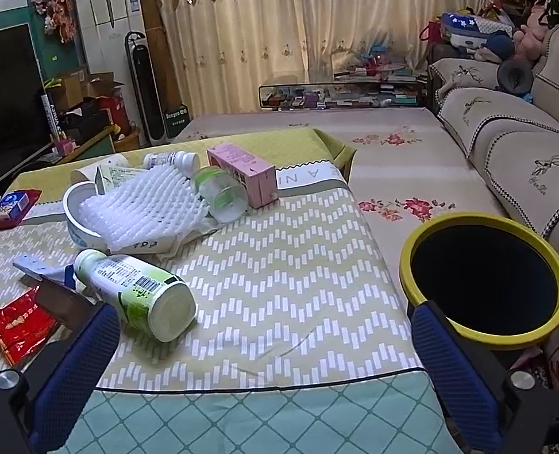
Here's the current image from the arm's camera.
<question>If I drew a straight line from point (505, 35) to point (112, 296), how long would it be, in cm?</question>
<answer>256.6 cm</answer>
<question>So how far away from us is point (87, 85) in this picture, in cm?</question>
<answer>205.2 cm</answer>
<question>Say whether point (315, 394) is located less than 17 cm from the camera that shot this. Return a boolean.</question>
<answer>false</answer>
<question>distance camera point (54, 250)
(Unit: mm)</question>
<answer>417 mm</answer>
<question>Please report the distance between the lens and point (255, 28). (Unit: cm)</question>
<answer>265.4 cm</answer>
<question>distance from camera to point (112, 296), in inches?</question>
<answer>11.1 in</answer>
